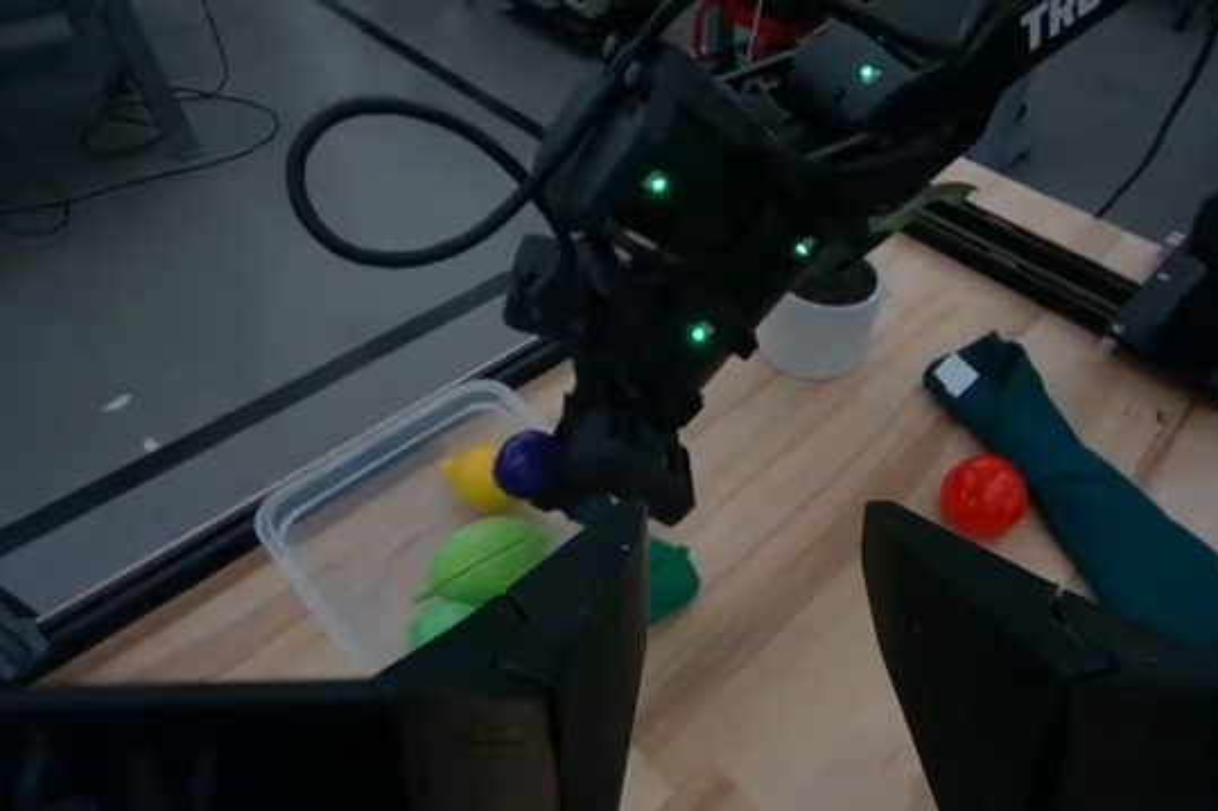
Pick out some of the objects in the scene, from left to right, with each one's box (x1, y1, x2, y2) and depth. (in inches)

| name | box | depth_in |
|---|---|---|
| clear plastic container | [255, 382, 574, 673] | 19.1 |
| green vegetable | [416, 517, 549, 605] | 16.7 |
| yellow lemon | [441, 445, 513, 513] | 18.9 |
| red tomato | [940, 454, 1028, 540] | 19.3 |

